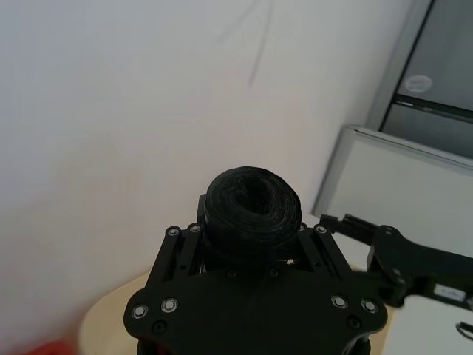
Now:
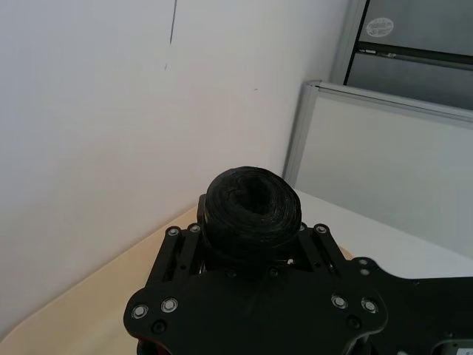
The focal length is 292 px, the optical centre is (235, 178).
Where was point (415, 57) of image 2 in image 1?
[450, 113]
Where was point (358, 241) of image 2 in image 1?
hidden
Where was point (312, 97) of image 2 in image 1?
[349, 139]
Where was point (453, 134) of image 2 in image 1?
out of view
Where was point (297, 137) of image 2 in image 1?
[331, 174]
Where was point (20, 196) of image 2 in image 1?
[130, 193]
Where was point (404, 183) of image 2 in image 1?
[433, 230]
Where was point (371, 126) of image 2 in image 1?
[404, 172]
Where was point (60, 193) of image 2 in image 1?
[154, 196]
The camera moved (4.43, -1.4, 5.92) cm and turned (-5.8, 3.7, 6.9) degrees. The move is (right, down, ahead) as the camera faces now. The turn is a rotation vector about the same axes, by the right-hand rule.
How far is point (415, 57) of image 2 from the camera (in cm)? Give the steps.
In image 1: (450, 113)
Lens distortion: small
With the camera's turn undone = (450, 113) rotated by (5.8, -3.7, -6.9) degrees = (418, 61)
Shift in y = 61 - 57 = 4 px, too small to triangulate
Estimated depth ≈ 70.3 cm
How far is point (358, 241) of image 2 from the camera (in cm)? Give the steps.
In image 1: hidden, so can't triangulate
Estimated depth ≈ 57.5 cm
